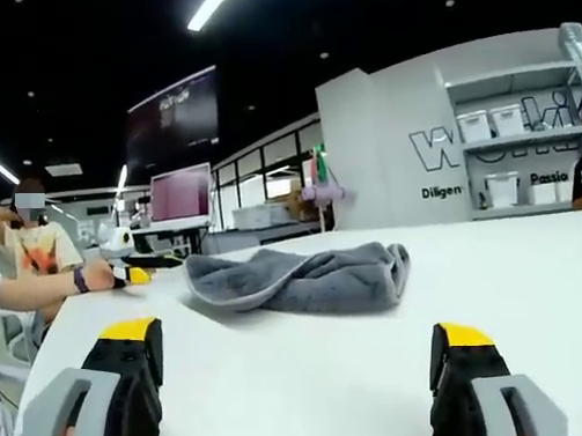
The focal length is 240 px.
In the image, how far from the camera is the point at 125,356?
63mm

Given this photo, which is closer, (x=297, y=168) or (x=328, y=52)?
(x=328, y=52)

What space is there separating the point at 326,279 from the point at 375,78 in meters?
3.218

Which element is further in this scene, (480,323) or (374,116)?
(374,116)

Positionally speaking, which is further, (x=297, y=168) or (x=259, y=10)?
(x=297, y=168)

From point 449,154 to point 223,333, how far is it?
276.5cm

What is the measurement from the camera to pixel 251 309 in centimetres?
30.5

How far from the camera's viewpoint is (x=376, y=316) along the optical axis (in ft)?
0.768

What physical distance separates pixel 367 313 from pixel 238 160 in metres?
5.711

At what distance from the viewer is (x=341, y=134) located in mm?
2920

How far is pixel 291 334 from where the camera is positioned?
0.223 meters

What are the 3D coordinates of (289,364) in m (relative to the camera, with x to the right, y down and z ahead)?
(-0.001, 0.116, 0.169)

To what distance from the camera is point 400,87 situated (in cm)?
245.2

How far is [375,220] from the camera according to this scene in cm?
274.3

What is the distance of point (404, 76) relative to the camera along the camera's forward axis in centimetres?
239.6

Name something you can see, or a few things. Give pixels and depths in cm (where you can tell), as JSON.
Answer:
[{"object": "desk", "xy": [532, 307]}, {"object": "towel", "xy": [302, 275], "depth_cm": 30.3}]

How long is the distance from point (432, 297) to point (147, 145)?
1.200 m

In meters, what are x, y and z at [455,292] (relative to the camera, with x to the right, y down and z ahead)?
(0.199, 0.091, 0.239)
